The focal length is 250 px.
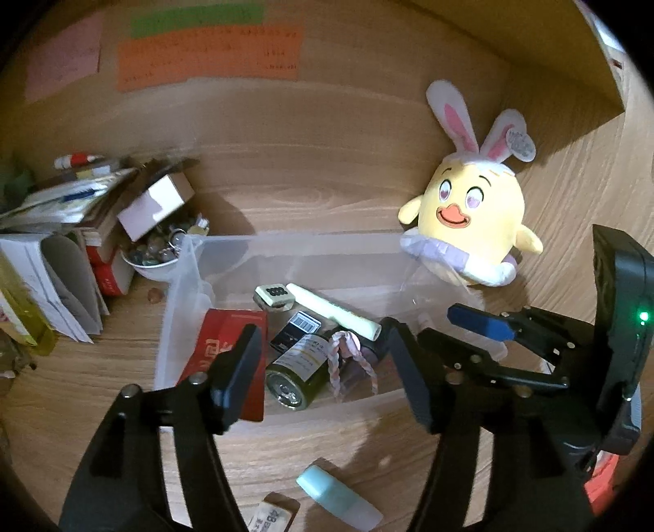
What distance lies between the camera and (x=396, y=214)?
15.21 inches

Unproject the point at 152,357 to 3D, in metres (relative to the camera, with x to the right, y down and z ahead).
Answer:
(-0.165, 0.088, 0.184)

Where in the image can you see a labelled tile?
(270, 515)

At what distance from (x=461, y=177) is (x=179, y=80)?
342 mm

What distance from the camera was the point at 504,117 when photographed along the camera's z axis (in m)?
0.248

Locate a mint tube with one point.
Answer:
(339,499)

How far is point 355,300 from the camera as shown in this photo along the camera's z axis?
0.936 ft

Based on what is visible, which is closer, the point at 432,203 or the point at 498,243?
the point at 498,243

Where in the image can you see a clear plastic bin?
(183, 286)

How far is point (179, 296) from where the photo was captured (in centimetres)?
16.1

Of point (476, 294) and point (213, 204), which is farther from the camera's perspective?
point (476, 294)

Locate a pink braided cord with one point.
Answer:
(334, 359)

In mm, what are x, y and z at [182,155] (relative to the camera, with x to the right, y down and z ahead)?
(-167, -126, 236)

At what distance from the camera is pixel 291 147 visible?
275 mm

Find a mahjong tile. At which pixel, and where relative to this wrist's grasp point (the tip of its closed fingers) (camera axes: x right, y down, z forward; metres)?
(273, 294), offset (-0.051, -0.006, 0.105)

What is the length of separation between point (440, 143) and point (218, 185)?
31.4cm

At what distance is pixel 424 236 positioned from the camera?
0.272 m

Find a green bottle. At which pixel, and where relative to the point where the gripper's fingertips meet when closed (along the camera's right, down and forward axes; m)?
(298, 364), offset (-0.019, 0.033, 0.029)

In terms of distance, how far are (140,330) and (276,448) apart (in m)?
0.177

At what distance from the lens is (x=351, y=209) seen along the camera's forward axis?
0.359 meters

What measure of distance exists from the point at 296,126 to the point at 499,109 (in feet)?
1.101

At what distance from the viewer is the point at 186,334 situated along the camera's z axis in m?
0.161

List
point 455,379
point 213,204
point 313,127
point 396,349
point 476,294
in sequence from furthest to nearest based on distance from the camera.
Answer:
point 476,294 → point 213,204 → point 313,127 → point 396,349 → point 455,379
